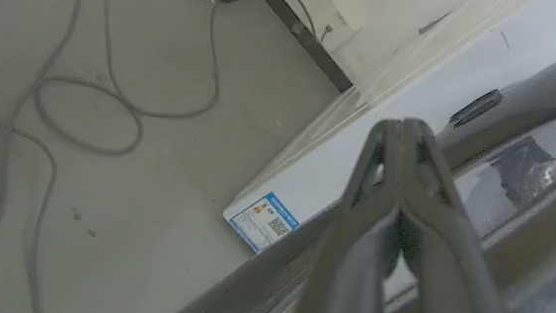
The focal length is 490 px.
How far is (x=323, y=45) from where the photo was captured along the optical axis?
1172 millimetres

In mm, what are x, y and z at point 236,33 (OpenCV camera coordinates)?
(-88, -263, 1068)

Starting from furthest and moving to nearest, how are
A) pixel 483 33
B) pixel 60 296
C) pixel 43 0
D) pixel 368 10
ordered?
pixel 368 10 > pixel 43 0 > pixel 60 296 > pixel 483 33

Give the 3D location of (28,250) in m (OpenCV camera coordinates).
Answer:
(-0.286, 0.108, 0.670)

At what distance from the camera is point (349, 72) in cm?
116.7

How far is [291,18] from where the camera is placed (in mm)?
1182

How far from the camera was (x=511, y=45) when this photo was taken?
44.4 cm

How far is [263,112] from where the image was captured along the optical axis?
3.306 ft

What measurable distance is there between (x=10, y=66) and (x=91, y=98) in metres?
0.107

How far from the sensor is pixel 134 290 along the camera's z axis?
71.7 cm

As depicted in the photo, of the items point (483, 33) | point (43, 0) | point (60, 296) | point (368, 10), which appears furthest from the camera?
point (368, 10)

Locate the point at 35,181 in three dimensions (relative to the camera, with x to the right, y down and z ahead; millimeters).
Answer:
(-300, 28, 711)

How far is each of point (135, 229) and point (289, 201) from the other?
0.216 metres

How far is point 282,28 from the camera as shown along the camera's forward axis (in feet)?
3.872

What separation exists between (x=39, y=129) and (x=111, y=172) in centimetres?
10.6

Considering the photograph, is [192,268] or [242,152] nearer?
[192,268]

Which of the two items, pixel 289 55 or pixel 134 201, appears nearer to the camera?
pixel 134 201

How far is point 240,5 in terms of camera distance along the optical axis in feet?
3.680

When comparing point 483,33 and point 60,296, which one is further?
point 60,296

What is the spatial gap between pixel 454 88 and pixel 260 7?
75.9 cm

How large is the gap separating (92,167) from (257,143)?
0.294 meters

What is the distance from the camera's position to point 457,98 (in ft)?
1.643

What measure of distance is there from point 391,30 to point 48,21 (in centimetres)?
63.7
